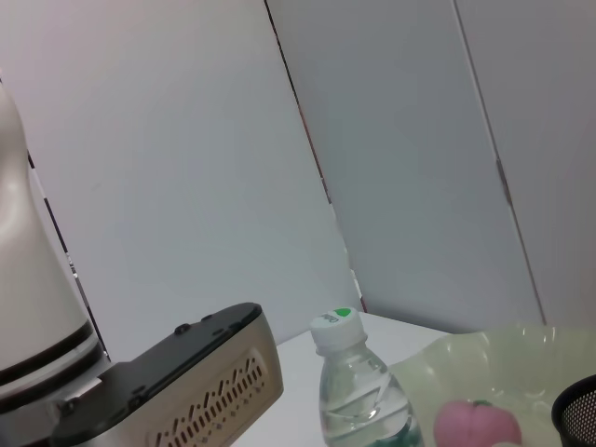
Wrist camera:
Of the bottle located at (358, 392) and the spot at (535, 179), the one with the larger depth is the spot at (535, 179).
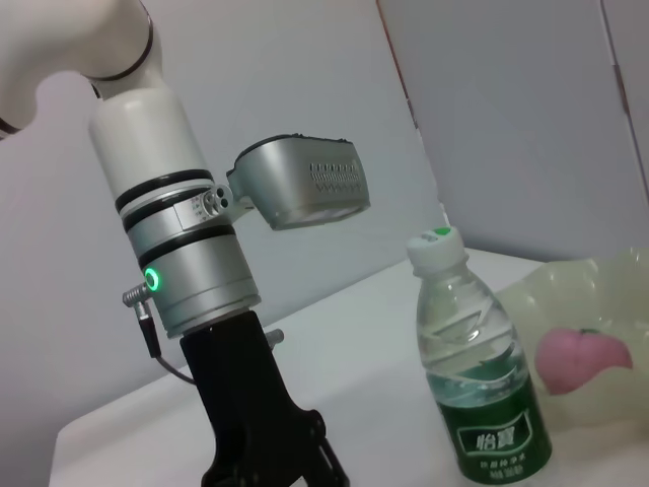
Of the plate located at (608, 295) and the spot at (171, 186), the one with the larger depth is the plate located at (608, 295).
